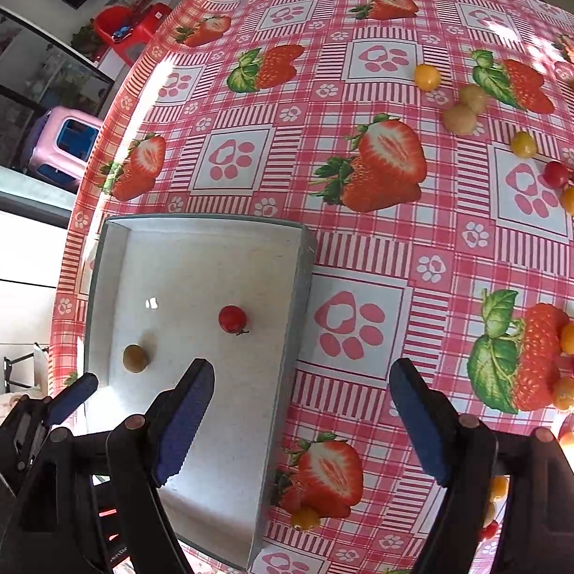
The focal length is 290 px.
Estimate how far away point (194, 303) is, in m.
0.222
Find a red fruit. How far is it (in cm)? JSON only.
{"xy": [330, 467], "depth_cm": 18.0}
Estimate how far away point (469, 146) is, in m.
0.172
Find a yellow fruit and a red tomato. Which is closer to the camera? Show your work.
Yellow fruit: at (426, 74), depth: about 16.8 cm
Red tomato: at (233, 320), depth: about 19.4 cm
Compare the depths: 16.8 < 19.4
Closer: yellow fruit
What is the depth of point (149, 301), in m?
0.238
